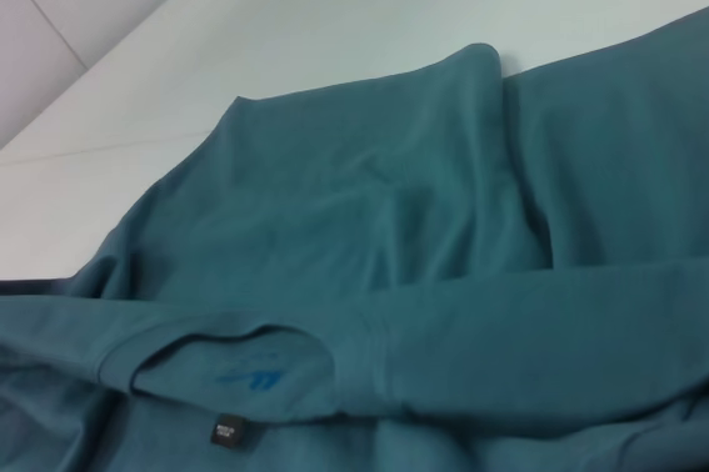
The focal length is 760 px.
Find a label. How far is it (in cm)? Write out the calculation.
Location: (226, 432)
Edges: (224, 445), (232, 415)
Size in the image = sqrt((232 - 224)^2 + (445 - 415)^2) = 31 px
True size: about 1.4 cm
Depth = focal length * true size / size in the image = 760 * 1.4 / 31 = 34.3 cm
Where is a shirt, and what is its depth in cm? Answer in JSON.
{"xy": [413, 235], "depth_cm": 43.0}
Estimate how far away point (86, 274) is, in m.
0.549
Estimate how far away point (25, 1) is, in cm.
102.2
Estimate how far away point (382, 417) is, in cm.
33.6
